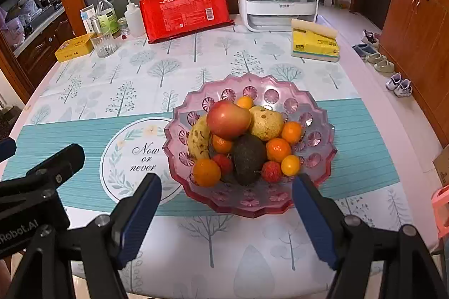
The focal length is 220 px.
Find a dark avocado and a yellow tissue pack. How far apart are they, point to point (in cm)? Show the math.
Dark avocado: at (248, 151), depth ≈ 32.9 cm
Yellow tissue pack: at (311, 45), depth ≈ 53.5 cm
Gap in the image plane ≈ 31.6 cm
Depth gap = 53.5 − 32.9 = 20.6 cm
Straight-line distance = √(gap in the image plane² + depth gap²) = √(31.6² + 20.6²) = 37.7 cm
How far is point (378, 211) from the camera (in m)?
0.286
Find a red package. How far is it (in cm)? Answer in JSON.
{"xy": [179, 11], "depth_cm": 62.8}
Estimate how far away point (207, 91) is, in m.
0.412
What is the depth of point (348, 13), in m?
2.576
